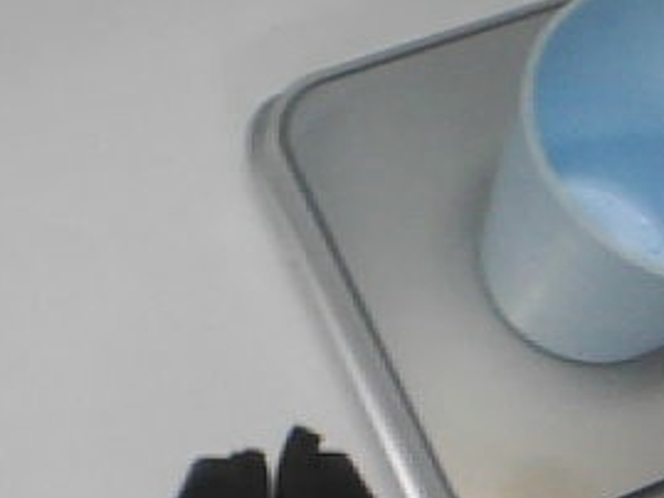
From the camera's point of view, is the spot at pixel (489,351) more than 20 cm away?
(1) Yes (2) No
1
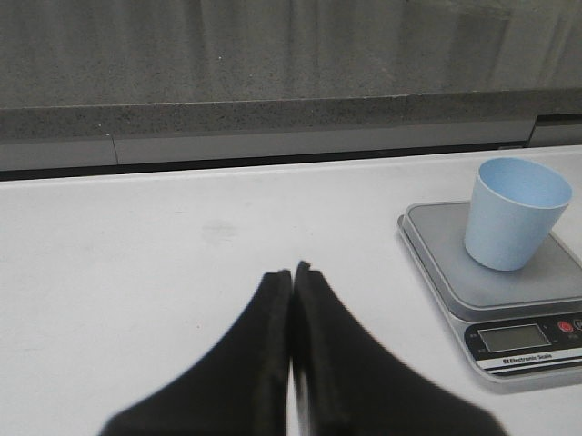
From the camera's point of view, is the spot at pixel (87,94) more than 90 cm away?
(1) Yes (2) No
2
